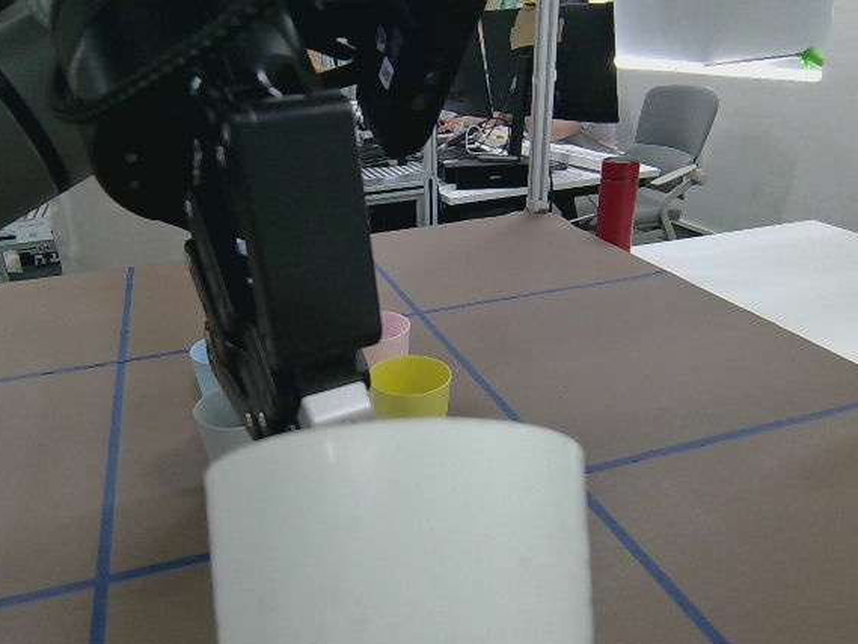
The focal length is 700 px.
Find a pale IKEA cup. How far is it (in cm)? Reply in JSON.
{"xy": [400, 561], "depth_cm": 12.8}
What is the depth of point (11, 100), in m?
0.272
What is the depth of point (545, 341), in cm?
86.9
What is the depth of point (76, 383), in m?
0.840
